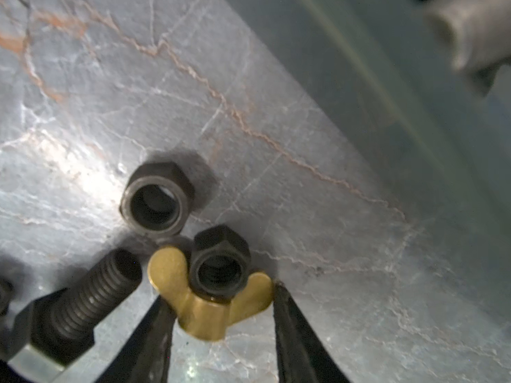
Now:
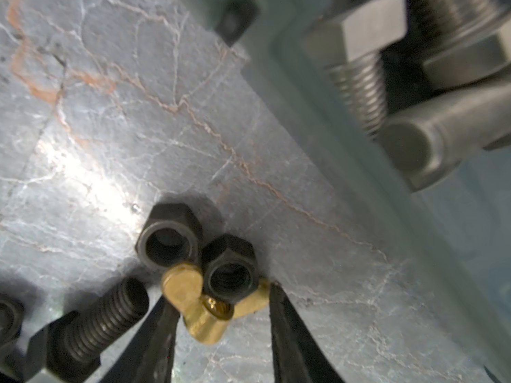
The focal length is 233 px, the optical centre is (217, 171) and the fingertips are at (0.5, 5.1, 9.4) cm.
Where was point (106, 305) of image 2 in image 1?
[93, 276]
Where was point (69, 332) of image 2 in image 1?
[56, 306]
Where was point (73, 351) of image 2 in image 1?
[59, 326]
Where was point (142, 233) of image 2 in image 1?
[125, 192]
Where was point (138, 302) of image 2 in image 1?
[128, 273]
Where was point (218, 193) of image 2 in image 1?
[210, 148]
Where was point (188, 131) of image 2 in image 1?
[171, 77]
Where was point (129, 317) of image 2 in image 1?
[119, 288]
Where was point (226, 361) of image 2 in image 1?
[232, 340]
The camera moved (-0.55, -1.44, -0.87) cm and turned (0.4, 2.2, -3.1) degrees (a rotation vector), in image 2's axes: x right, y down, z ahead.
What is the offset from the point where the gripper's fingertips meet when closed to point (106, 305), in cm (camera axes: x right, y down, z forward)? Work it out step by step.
Same point in image 1: (93, 276)
Lens distortion: small, but non-square pixels can throw off triangulation
Depth ≈ 8.4 cm
Right of the camera ≈ -4.0 cm
Down from the camera ≈ 4.5 cm
Offset = (right, down, depth) - fingertips = (-4.0, 4.5, 8.4) - (0.5, 5.1, 9.4) = (-4.5, -0.6, -1.0) cm
If I closed now, would that point be between the fingertips? maybe
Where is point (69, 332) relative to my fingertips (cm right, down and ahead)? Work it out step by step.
Same point in image 1: (56, 306)
Lens distortion: small
With the camera's turn undone = (56, 306) rotated by (-0.4, -2.2, 3.1) degrees = (34, 303)
Disparity in x = 34 - 69 = -35 px
Pixels from centre = 34 - 217 = -183 px
Depth = (focal length · move right - pixels from centre · move ahead) / disparity = (233 · (-0.55) - (-183) · (-0.87)) / (-35) = (-128.15 - 159.21) / (-35) = -287.36 / (-35) = 8.2 cm
Right of the camera ≈ -5.2 cm
Down from the camera ≈ 5.3 cm
Offset = (right, down, depth) - fingertips = (-5.2, 5.3, 8.2) - (0.5, 5.1, 9.4) = (-5.7, 0.2, -1.2) cm
If I closed now, would that point be between the fingertips? no
